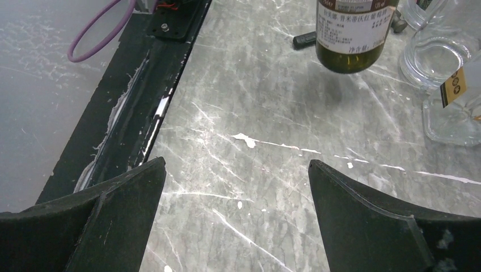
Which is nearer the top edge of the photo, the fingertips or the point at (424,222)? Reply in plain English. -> The fingertips are nearer the top of the photo than the point at (424,222).
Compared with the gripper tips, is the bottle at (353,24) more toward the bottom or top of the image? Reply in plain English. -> The bottle at (353,24) is nearer the top of the image than the gripper tips.
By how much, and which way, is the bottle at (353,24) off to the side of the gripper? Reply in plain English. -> That's 10.5 cm right.
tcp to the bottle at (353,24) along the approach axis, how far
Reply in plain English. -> It's 14.2 cm.
